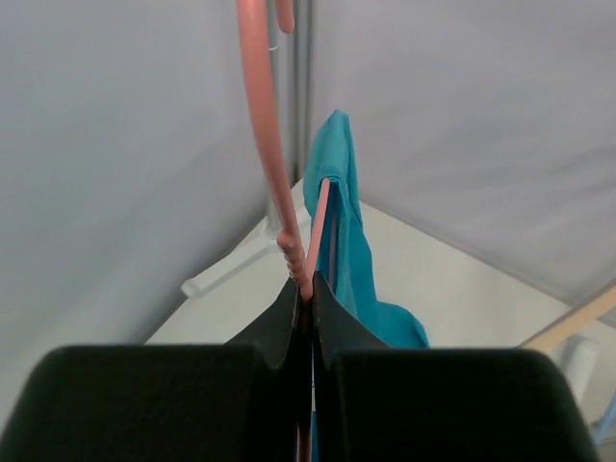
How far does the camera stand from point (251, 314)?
0.613m

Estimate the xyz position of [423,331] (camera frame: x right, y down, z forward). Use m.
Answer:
(0.178, 0.154, 0.591)

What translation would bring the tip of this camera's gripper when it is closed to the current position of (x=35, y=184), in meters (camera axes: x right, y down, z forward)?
(-0.250, -0.063, 0.190)

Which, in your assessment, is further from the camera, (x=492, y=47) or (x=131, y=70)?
(x=492, y=47)

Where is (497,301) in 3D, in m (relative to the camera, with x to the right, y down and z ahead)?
(0.320, 0.117, 0.644)

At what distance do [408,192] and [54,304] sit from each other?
56.4cm

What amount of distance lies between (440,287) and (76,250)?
54.9 centimetres

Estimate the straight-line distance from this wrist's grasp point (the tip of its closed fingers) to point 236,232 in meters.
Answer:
0.571

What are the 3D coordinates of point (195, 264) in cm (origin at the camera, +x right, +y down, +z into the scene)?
(-19.7, 5.1, 64.0)

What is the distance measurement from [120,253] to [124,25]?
0.266 meters

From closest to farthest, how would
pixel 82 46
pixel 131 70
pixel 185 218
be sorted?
pixel 82 46
pixel 131 70
pixel 185 218

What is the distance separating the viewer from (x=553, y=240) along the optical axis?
1.927ft

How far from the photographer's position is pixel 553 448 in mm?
29

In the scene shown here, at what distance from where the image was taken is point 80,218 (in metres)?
0.400

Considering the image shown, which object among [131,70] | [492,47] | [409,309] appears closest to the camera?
[131,70]

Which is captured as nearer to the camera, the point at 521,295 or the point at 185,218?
the point at 185,218

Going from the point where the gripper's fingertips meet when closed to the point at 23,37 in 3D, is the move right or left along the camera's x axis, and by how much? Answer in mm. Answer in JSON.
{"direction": "left", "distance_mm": 214}

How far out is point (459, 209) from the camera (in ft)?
2.136

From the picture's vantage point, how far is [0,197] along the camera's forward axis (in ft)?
1.045

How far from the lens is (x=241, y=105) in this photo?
0.552 metres

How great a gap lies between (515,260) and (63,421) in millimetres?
735

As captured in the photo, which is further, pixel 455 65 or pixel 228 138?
pixel 228 138

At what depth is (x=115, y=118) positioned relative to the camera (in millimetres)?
381

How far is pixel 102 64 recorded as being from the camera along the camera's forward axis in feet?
1.118

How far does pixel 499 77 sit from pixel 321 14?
0.265 meters

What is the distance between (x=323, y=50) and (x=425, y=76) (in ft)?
0.552

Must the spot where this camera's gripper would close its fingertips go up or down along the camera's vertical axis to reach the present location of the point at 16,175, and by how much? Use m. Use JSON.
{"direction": "up", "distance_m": 0.068}
